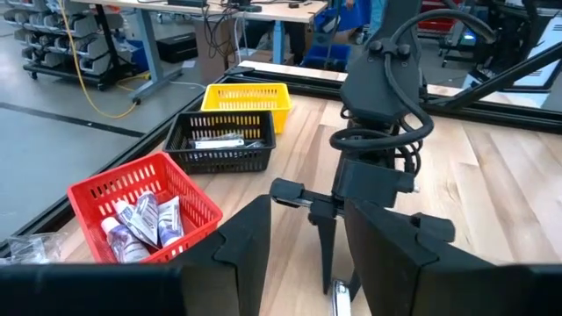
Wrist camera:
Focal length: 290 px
1. Would turning the camera right swing it toward or away from the black basket near (196,125)?
away from
2. A crop window starts centred on the image; to move it farther from the black basket near (196,125), should it slide left or right?
right
